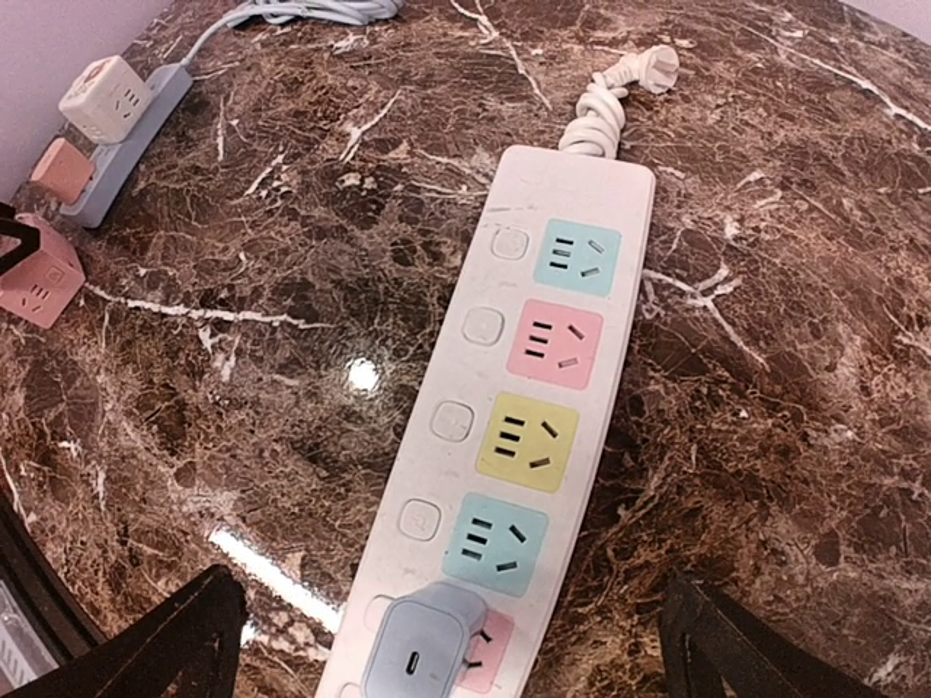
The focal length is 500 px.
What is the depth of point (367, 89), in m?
0.322
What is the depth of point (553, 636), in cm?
18.7
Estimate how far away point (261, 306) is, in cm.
27.4
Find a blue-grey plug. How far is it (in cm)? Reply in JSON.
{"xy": [419, 649], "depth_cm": 13.3}
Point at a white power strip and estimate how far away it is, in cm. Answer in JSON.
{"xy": [575, 181], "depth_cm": 22.4}
